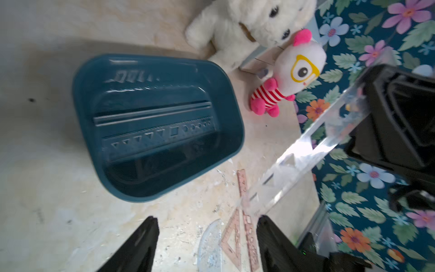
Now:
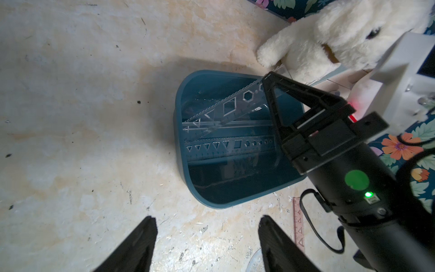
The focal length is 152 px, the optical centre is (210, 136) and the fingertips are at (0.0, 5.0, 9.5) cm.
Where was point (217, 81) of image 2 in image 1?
[132, 66]
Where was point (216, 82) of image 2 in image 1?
[130, 68]
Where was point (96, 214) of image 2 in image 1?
out of view
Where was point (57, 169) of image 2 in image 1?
out of view
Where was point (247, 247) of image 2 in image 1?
[197, 227]
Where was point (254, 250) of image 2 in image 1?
[205, 228]
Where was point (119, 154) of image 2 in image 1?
[13, 168]
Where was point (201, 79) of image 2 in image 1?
[107, 65]
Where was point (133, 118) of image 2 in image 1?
[27, 121]
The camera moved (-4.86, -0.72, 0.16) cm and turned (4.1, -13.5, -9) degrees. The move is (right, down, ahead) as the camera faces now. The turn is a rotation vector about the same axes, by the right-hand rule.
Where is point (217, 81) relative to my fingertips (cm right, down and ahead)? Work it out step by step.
Same point in image 1: (132, 66)
Lens distortion: small
Without the rotation = (132, 66) rotated by (-4.1, 13.5, 9) degrees = (184, 76)
Parallax in x = 184 - 217 = -33 px
Pixels from centre = 184 - 210 = -26 px
Depth = (focal length × move right - pixels from centre × move ahead) / parallax = (152 × (-4.86) - (-26) × 0.16) / (-33) = (-738.72 - (-4.16)) / (-33) = -734.56 / (-33) = 22.3 cm
Right of the camera ≈ 1.0 cm
Down from the camera ≈ -7.6 cm
From the fingertips = (right, down, depth) - fingertips = (1.0, -7.6, 22.3) - (0.0, 5.0, 9.5) = (1.0, -12.6, 12.8) cm
Between the fingers? no
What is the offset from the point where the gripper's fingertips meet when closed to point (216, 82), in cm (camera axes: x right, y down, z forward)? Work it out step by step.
Same point in image 1: (130, 68)
Lens distortion: small
Without the rotation = (130, 68) rotated by (-4.1, 13.5, 9) degrees = (182, 78)
Parallax in x = 182 - 216 = -34 px
Pixels from centre = 182 - 210 = -28 px
Depth = (focal length × move right - pixels from centre × move ahead) / parallax = (152 × (-4.86) - (-28) × 0.16) / (-34) = (-738.72 - (-4.48)) / (-34) = -734.24 / (-34) = 21.6 cm
Right of the camera ≈ 0.8 cm
Down from the camera ≈ -7.2 cm
From the fingertips = (right, down, depth) - fingertips = (0.8, -7.2, 21.6) - (0.0, 5.0, 9.5) = (0.8, -12.2, 12.1) cm
Between the fingers? no
